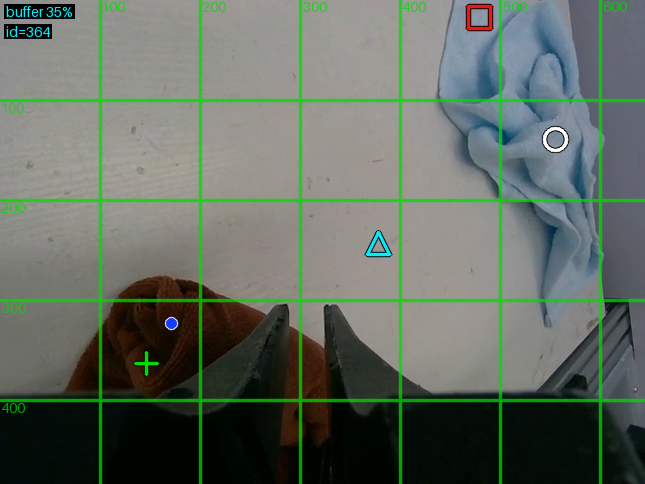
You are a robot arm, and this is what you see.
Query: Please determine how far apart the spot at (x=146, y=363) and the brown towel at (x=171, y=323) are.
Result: about 1.9 centimeters
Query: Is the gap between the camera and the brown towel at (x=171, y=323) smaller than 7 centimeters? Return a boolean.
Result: false
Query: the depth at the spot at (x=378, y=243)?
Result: about 28.0 centimeters
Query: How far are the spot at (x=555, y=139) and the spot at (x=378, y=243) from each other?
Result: about 18.0 centimeters
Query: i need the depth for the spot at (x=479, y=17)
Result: about 35.3 centimeters
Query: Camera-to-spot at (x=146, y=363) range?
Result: about 14.4 centimeters
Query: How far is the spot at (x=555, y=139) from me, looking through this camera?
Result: about 32.2 centimeters
